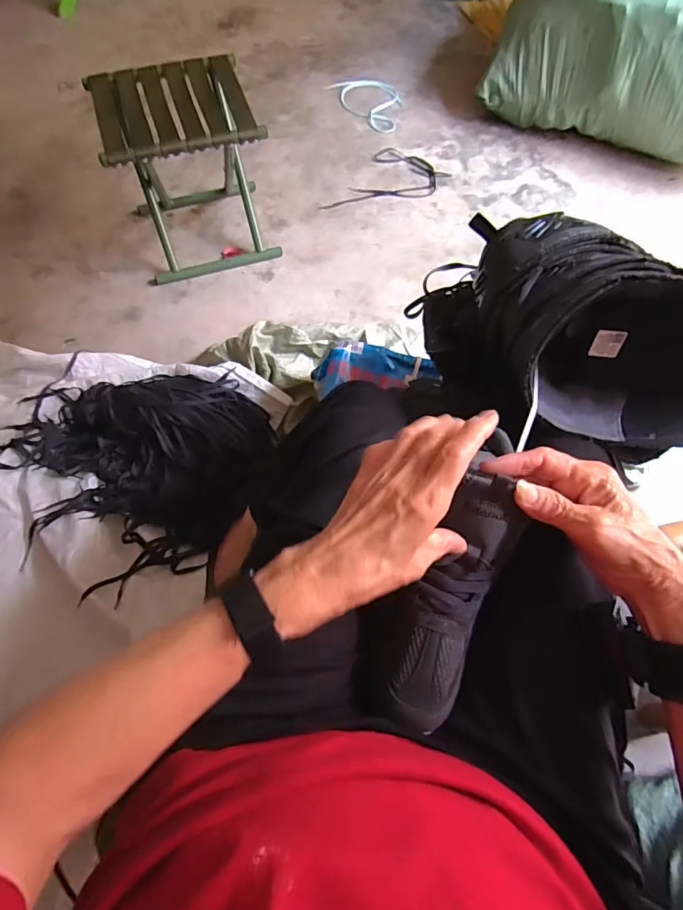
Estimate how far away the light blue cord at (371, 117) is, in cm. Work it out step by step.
Edge pixels: (330, 84), (394, 130)
True span ≈ 23.7 cm
Apparent span = √((394 - 330)² + (130 - 84)²) = 79 px
Focal length ≈ 460 px
Depth = focal length × true span / apparent span = 460 × 23.7 / 79 = 138.0 cm
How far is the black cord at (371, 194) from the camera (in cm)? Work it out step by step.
Edge pixels: (320, 207), (434, 192)
True span ≈ 30.7 cm
Apparent span = √((434 - 320)² + (207 - 192)²) = 115 px
Depth = focal length × true span / apparent span = 460 × 30.7 / 115 = 122.8 cm
